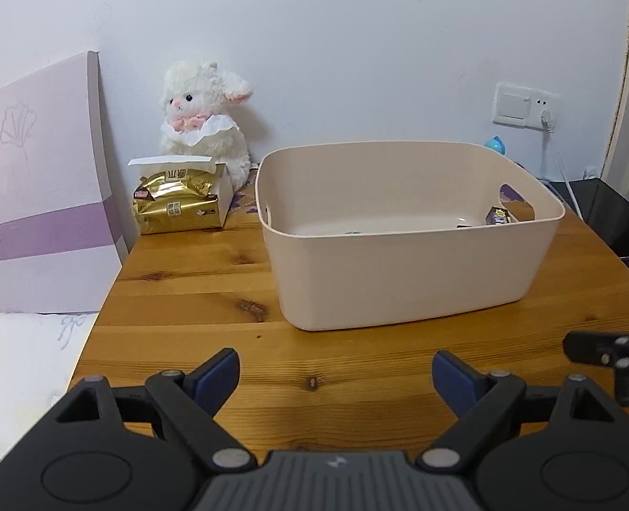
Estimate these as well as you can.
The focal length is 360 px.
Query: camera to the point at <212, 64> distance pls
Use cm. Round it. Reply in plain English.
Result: Roughly 50 cm.
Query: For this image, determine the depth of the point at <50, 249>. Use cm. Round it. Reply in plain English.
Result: 62 cm or so.
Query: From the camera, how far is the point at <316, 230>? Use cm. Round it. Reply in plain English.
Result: Looks like 46 cm.
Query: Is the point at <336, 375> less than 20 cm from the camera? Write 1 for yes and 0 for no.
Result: 0
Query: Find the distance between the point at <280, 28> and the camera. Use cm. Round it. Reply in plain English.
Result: Depth: 54 cm.
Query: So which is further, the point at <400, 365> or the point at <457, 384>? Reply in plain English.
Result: I'd go with the point at <400, 365>.
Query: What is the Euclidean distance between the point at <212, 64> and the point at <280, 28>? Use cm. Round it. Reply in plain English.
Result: 14 cm or so.
